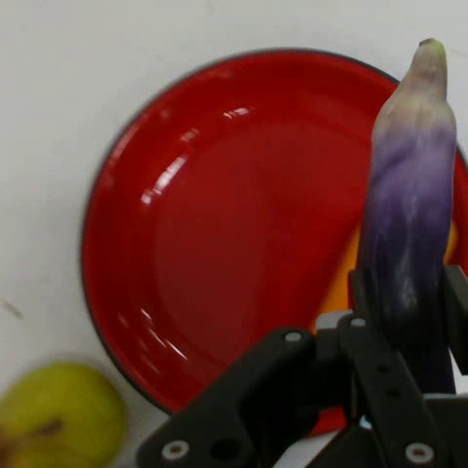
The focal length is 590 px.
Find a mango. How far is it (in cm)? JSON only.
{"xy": [336, 283], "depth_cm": 37.4}
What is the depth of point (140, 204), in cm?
38.6
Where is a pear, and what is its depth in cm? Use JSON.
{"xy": [58, 414], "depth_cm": 31.8}
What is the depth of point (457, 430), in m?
0.11
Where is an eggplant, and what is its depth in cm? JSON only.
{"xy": [409, 205], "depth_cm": 17.7}
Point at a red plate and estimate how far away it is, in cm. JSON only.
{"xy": [235, 253], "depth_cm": 38.6}
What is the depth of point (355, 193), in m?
0.39
